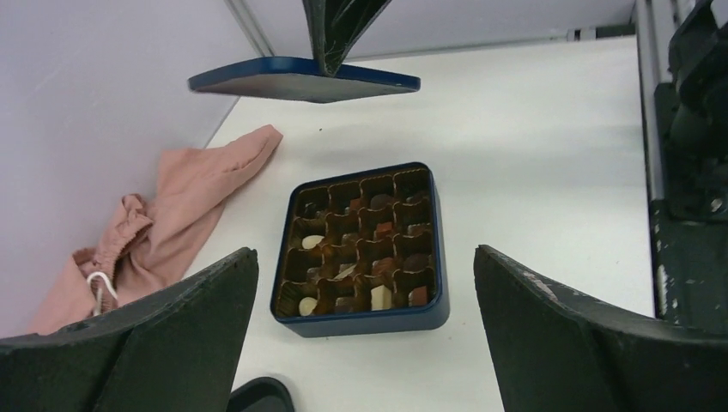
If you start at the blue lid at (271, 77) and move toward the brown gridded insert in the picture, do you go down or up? Down.
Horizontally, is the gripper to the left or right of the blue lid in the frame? Right.
